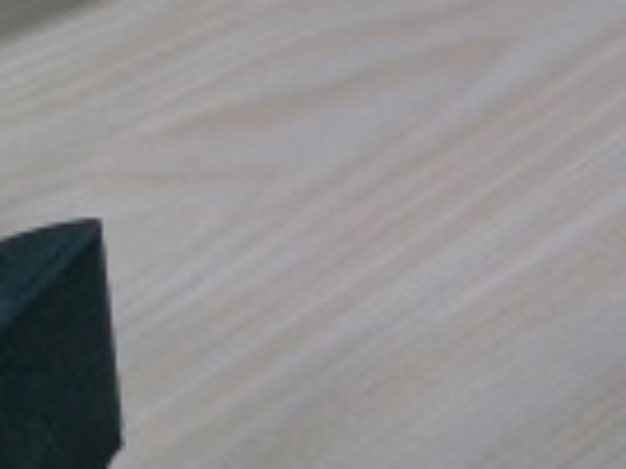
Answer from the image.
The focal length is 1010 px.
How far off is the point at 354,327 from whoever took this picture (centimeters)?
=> 14.1
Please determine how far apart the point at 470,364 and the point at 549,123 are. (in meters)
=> 0.051
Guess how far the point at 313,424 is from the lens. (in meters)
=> 0.131
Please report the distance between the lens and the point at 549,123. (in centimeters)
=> 16.4
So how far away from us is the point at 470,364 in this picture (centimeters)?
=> 13.3
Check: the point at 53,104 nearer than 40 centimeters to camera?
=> yep
